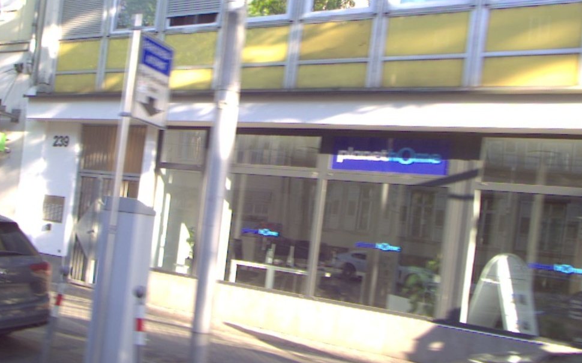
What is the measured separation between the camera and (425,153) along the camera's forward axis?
8.46m

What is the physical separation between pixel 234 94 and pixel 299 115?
8.86 ft

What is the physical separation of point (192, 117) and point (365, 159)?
2.88 meters

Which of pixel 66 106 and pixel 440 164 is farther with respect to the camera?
pixel 66 106

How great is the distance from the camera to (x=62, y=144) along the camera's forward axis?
37.0ft

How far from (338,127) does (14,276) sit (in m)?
5.07

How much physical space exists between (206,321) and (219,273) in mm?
508

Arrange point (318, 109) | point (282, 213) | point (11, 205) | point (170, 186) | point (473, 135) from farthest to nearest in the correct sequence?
1. point (282, 213)
2. point (11, 205)
3. point (170, 186)
4. point (318, 109)
5. point (473, 135)

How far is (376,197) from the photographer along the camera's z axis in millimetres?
14721

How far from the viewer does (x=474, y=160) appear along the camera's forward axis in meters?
8.21

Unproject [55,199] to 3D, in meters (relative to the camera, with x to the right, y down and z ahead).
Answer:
(-4.61, 0.31, 11.18)

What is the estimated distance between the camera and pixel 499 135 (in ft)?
26.5

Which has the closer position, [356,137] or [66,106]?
[356,137]

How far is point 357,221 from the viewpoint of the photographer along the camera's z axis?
1485 centimetres

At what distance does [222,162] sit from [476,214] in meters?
3.71

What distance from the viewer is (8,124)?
11873mm

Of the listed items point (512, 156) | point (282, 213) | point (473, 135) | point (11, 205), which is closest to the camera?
point (473, 135)

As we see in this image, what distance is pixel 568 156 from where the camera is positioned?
30.8 feet

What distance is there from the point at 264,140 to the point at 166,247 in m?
2.62

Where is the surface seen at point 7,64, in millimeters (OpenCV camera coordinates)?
(-5952, -2374, 12070)

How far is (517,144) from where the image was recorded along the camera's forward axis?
8797 mm

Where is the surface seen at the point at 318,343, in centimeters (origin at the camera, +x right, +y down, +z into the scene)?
(40, 226, 855)

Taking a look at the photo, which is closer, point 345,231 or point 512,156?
point 512,156
